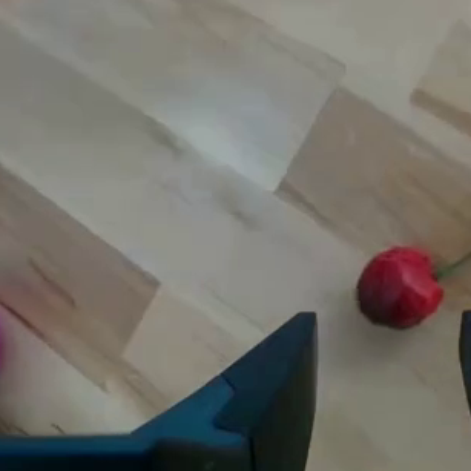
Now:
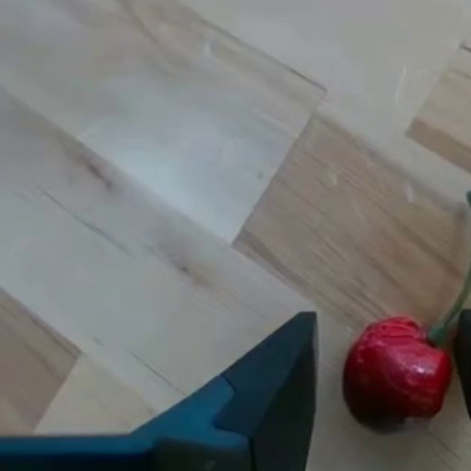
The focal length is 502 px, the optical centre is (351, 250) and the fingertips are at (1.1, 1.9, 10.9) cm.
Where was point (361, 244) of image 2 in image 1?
[374, 189]
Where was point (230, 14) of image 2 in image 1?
[266, 4]
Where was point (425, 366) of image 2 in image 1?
[425, 288]
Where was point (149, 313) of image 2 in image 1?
[211, 250]
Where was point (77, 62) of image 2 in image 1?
[147, 52]
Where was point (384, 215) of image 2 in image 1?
[392, 165]
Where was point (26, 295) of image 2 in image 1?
[117, 240]
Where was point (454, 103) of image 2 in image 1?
[448, 74]
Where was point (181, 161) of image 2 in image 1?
[232, 129]
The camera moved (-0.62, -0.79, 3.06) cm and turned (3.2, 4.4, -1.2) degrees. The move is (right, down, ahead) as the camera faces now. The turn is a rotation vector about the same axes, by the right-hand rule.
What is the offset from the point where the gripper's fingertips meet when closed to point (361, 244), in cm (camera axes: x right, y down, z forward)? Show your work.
In image 1: (374, 189)
Lens distortion: small
Corrected for the turn = (374, 189) rotated by (-3.2, -4.4, 1.2) degrees = (336, 217)
Shift in y = 217 - 244 = -27 px
Pixels from centre = 217 - 250 = -33 px
Depth = (focal length · move down - pixels from centre · move ahead) / shift = (502 · (-0.79) - (-33) · 3.06) / (-27) = (-396.58 - (-100.98)) / (-27) = -295.6 / (-27) = 10.9 cm
Right of the camera = (x - centre x) · depth / focal length = (361 - 351) · 10.9 / 502 = 0.2 cm
Down from the camera = (y - centre y) · depth / focal length = (244 - 250) · 10.9 / 502 = -0.1 cm
Offset = (right, down, depth) - fingertips = (0.2, -0.1, 10.9) - (1.1, 1.9, 10.9) = (-0.9, -2.0, 0.0) cm
Is that point where the fingertips would close? no
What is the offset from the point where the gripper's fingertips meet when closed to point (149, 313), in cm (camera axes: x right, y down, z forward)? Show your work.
In image 1: (211, 250)
Lens distortion: small
Corrected for the turn = (211, 250) rotated by (-3.2, -4.4, 1.2) degrees = (168, 275)
Shift in y = 275 - 313 = -38 px
Pixels from centre = 275 - 250 = 25 px
Depth = (focal length · move down - pixels from centre · move ahead) / shift = (502 · (-0.79) - 25 · 3.06) / (-38) = (-396.58 - 76.5) / (-38) = -473.08 / (-38) = 12.4 cm
Right of the camera = (x - centre x) · depth / focal length = (149 - 351) · 12.4 / 502 = -5.0 cm
Down from the camera = (y - centre y) · depth / focal length = (313 - 250) · 12.4 / 502 = 1.6 cm
Offset = (right, down, depth) - fingertips = (-5.0, 1.6, 12.4) - (1.1, 1.9, 10.9) = (-6.1, -0.3, 1.5) cm
Is that point where the fingertips would close? no
